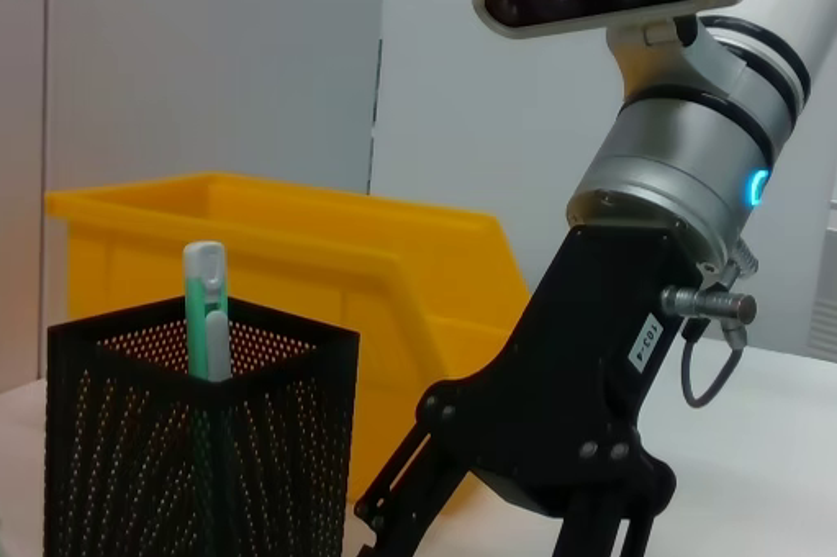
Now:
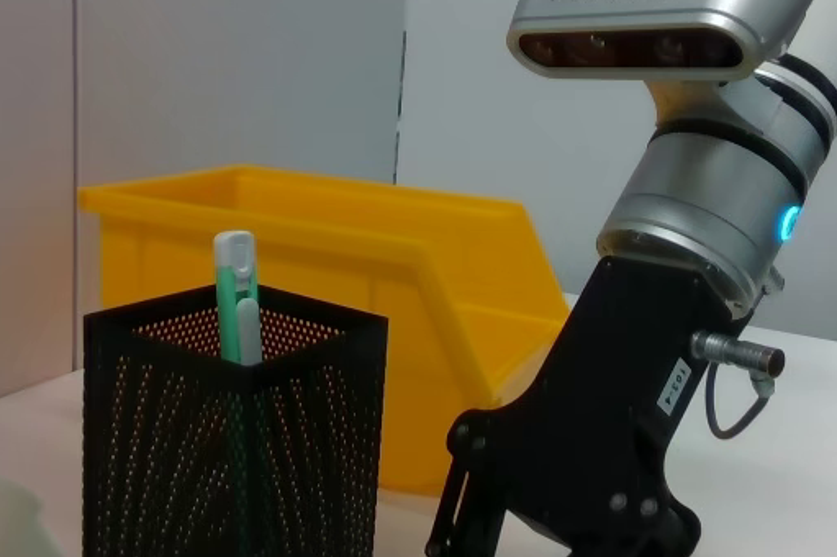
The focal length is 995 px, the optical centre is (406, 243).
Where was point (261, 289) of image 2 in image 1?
[231, 301]
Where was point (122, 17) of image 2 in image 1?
[94, 21]
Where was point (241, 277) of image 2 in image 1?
[211, 289]
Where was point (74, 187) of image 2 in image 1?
[42, 193]
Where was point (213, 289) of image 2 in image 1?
[182, 300]
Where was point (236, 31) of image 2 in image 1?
[211, 38]
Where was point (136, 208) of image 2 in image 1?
[105, 216]
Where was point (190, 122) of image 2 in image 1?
[163, 128]
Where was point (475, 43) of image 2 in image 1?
[452, 54]
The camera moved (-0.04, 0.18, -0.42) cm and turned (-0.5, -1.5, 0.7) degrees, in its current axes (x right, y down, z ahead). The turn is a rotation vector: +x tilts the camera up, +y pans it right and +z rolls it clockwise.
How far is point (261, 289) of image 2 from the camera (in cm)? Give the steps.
Match in image 1: (231, 301)
Lens distortion: small
Without the rotation = (231, 301) rotated by (0.5, 1.5, -0.7) degrees = (258, 294)
Disparity in y = 294 - 289 = 5 px, too small to triangulate
Estimated depth ≈ 37.4 cm
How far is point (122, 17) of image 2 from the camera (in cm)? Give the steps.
Match in image 1: (94, 21)
Lens distortion: small
Without the rotation = (94, 21) rotated by (0.5, 1.5, -0.7) degrees = (119, 17)
Disparity in x = 119 - 122 = -3 px, too small to triangulate
Estimated depth ≈ 57.9 cm
